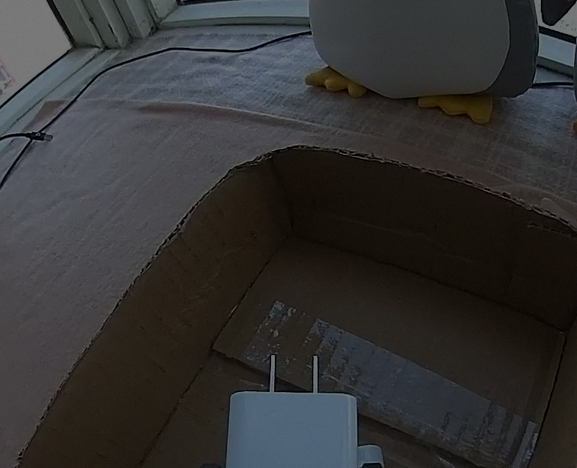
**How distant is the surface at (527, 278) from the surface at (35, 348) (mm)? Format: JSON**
{"result_mm": 277}

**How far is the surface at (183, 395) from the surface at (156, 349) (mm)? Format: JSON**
{"result_mm": 31}

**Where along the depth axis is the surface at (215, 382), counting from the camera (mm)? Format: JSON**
{"result_mm": 204}

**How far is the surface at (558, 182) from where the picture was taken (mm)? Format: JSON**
{"result_mm": 255}

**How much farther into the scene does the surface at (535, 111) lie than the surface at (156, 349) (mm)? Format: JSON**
{"result_mm": 122}

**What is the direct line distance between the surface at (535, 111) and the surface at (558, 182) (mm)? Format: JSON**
{"result_mm": 85}

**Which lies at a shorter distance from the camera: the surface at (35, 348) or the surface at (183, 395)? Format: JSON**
{"result": "surface at (183, 395)"}

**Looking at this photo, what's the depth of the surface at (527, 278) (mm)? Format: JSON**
{"result_mm": 177}

